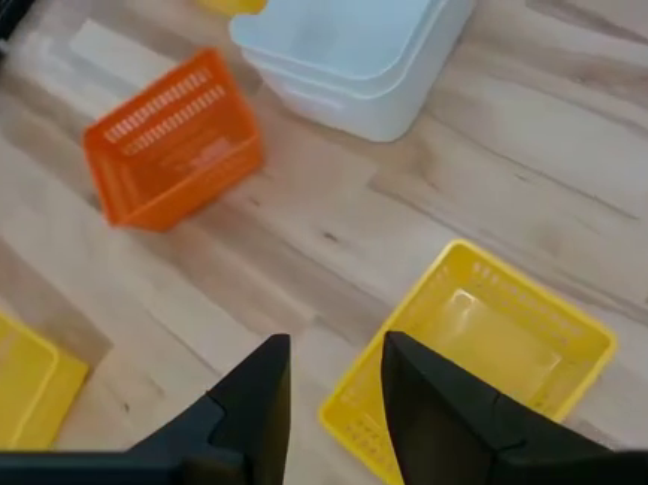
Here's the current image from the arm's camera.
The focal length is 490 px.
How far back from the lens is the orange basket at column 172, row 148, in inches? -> 18.8 in
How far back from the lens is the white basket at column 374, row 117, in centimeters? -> 36.8 cm
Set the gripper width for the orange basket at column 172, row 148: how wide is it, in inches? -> 4.3 in
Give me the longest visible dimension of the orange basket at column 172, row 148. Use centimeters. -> 16.2 cm
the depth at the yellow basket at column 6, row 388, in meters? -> 0.479 m
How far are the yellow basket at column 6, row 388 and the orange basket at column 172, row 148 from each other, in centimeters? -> 28.9 cm
